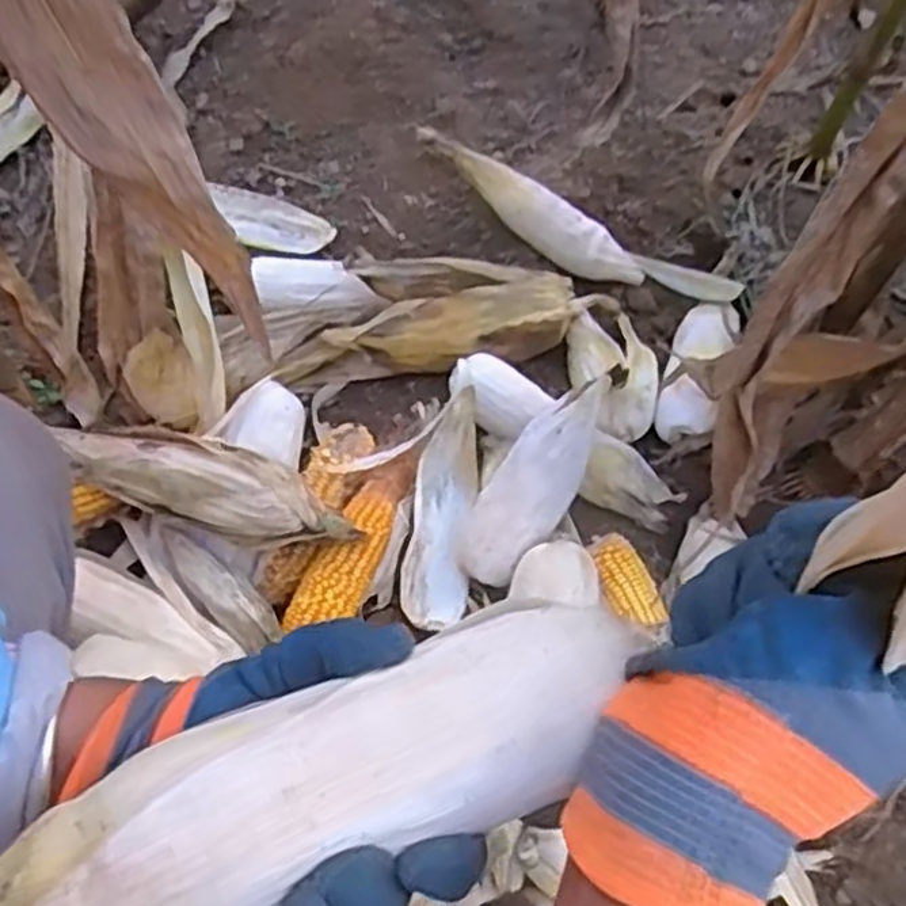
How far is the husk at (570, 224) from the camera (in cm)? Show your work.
Endpoints: (415, 137), (736, 299)
Actual size ≈ 35.1 cm
Size in the image = √((736 - 415)² + (299 - 137)²) = 360 px
Focal length ≈ 870 px
Distance from the camera = focal length × actual size / size in the image = 870 × 35.1 / 360 = 84.8 cm
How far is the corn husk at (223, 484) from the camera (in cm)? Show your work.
Endpoints: (52, 432), (359, 532)
Actual size ≈ 25.8 cm
Size in the image = √((359 - 52)² + (532 - 432)²) = 323 px
Distance from the camera = focal length × actual size / size in the image = 870 × 25.8 / 323 = 69.5 cm
